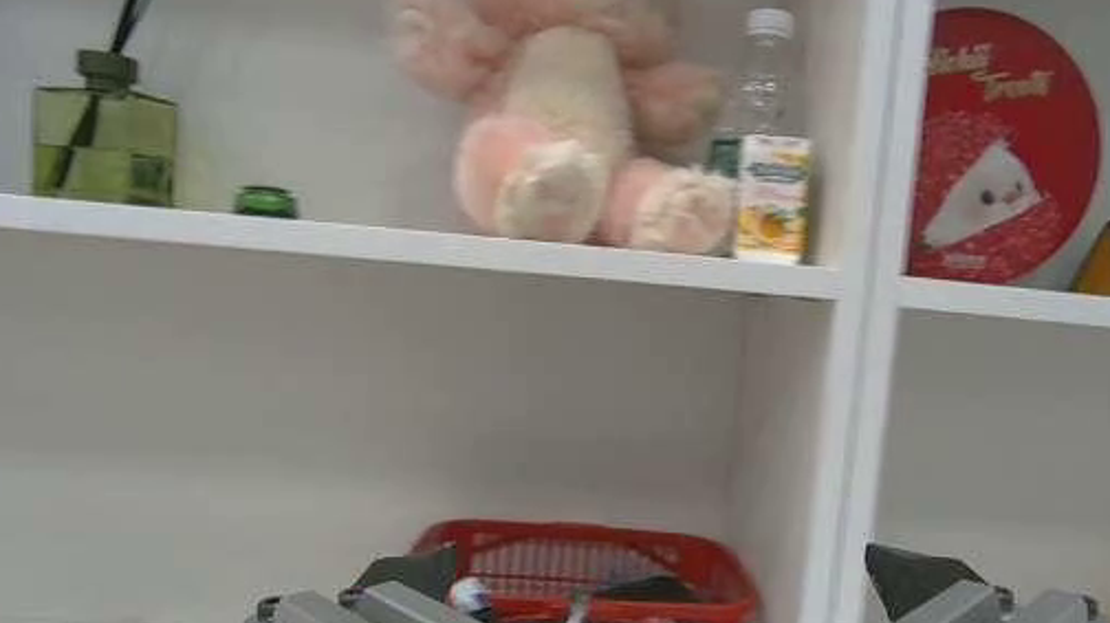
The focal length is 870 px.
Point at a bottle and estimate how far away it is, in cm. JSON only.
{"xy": [106, 137], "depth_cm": 63.0}
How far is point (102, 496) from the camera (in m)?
0.72
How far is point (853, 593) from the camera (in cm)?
52.2
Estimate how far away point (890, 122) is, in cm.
49.6
